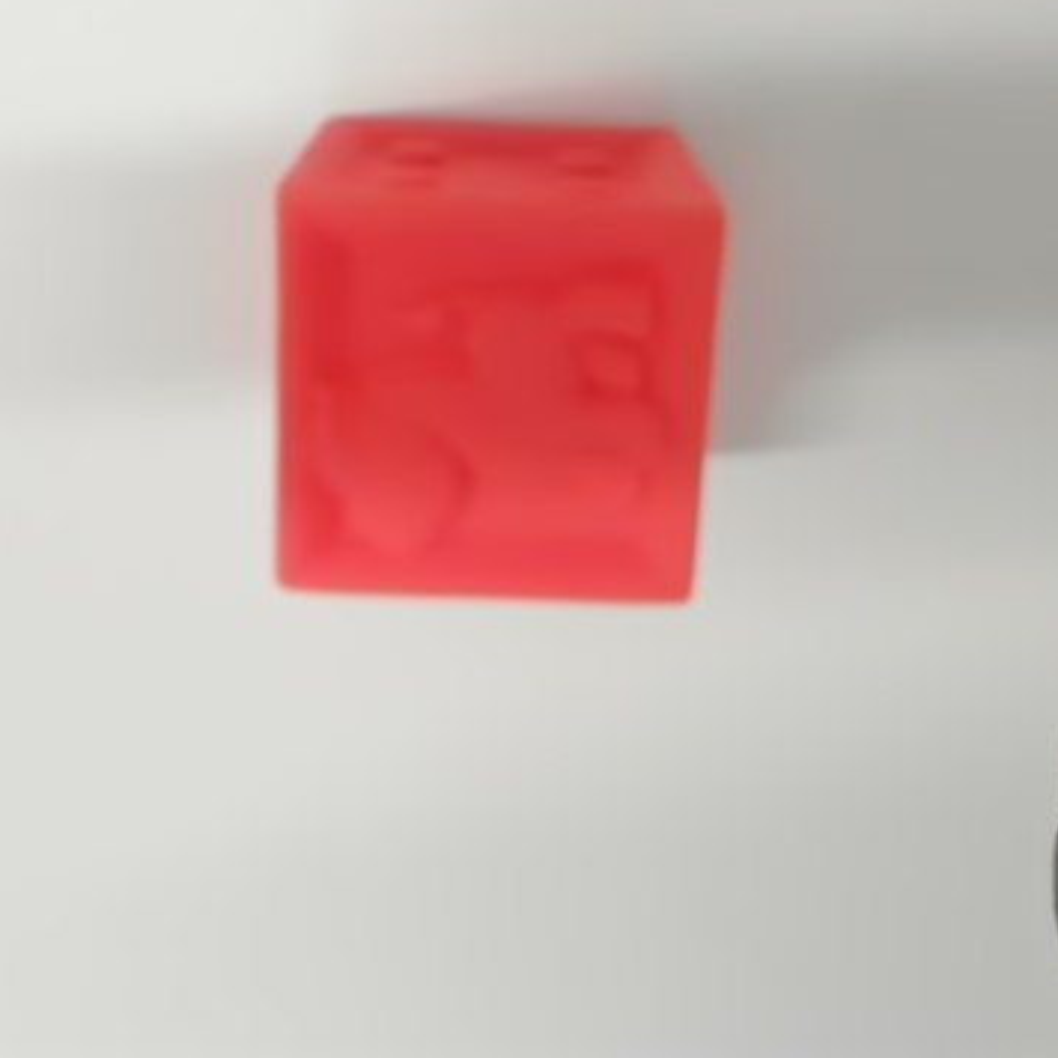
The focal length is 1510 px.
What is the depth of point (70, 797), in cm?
26.6
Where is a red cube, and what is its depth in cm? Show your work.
Position in the image: (496, 284)
Endpoints: (281, 351), (710, 368)
Size in the image = √((710 − 281)² + (368 − 351)²) = 429 px
Actual size ≈ 5.3 cm
Depth = focal length × actual size ÷ size in the image = 1510 × 5.3 ÷ 429 = 18.7 cm
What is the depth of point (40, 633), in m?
0.257
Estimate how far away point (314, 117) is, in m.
0.230
